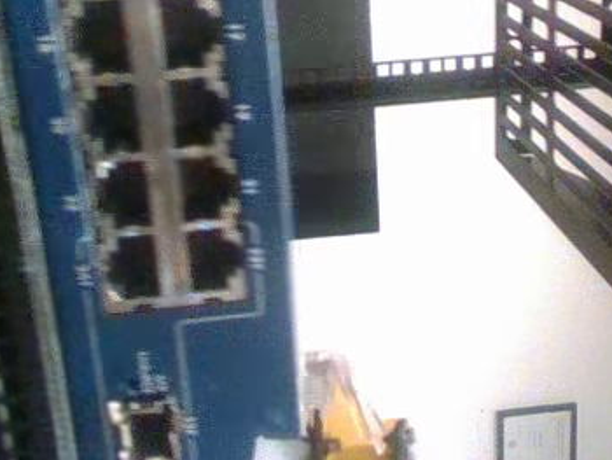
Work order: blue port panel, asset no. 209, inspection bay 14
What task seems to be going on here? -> It looks like a robot or hand-held gripper is working near a network-style port panel, perhaps to plug in or remove a cable.
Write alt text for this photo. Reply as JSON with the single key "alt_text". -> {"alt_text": "Close, blurry view of a blue panel with two columns of dark ports and a single port below, against a bright white background with black slatted structures."}
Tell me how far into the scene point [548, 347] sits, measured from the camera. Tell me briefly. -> Close to 145.3 inches.
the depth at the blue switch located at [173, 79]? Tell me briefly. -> Around 7.5 inches.
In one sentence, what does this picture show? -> A blue panel with rows of empty-looking ports fills the left side, with a bright white surface, dark slatted structures and a blurry yellow and clear object to its right.
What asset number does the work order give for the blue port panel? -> Asset no. 209
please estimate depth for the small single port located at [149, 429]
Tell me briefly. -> 8.3 inches or so.
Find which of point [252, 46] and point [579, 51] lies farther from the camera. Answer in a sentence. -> Point [579, 51] is farther.
